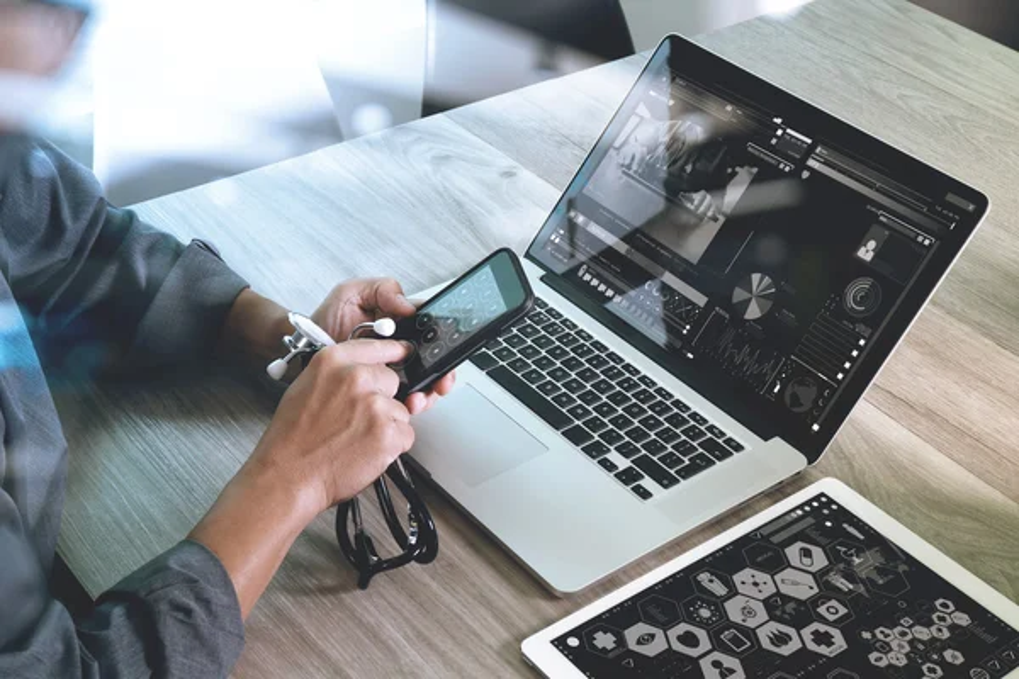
Operator: How far from the camera would you say the spot at pixel (710, 112) is in centimetres? No need to be exact.
Robot: 164
Operator: Please report the distance between the lens and the stethoscope seen at (398, 472). Use centimetres. No need to be exact.
Robot: 147
Operator: Depth estimate for the laptop seen at (692, 321), please. Use centimetres. No need to be exact.
Robot: 162
Operator: Depth of the spot at pixel (228, 576) from the viewer in centimetres? No need to be exact.
Robot: 136
Operator: Estimate the distance between the camera and the smartphone seen at (462, 319). Use centimetres. No need to be exact.
Robot: 148
Operator: Tell me the distance from the camera to the laptop keyboard seen at (603, 404). Use centimetres. No need to be exact.
Robot: 157
